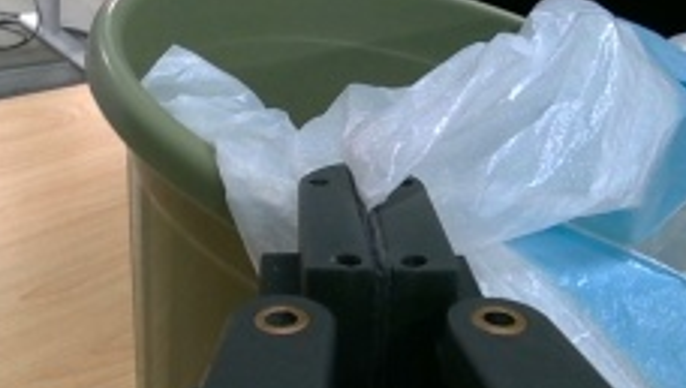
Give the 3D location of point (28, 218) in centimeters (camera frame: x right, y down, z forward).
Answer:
(-19.8, 1.5, 40.3)

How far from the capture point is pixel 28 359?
12.37 inches

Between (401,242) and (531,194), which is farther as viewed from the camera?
(531,194)

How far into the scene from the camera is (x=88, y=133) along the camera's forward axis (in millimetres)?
503

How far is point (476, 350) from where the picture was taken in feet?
0.234

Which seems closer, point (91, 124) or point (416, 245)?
point (416, 245)

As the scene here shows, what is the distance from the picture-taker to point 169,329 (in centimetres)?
18.7

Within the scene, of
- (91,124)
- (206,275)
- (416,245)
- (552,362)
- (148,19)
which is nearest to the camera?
(552,362)

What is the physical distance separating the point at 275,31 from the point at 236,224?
0.168m

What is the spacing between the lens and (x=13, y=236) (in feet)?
1.269

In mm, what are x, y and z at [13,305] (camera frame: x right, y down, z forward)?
(-178, 60, 341)

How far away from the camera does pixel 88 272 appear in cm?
37.7

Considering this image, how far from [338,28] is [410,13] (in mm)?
33

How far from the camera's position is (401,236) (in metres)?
0.095

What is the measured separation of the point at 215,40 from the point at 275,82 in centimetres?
4.0

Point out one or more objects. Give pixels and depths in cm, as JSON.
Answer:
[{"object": "green bin", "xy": [257, 31], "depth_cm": 27.7}]

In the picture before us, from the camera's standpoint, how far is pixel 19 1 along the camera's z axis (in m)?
2.188

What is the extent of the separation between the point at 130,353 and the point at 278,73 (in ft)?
0.543
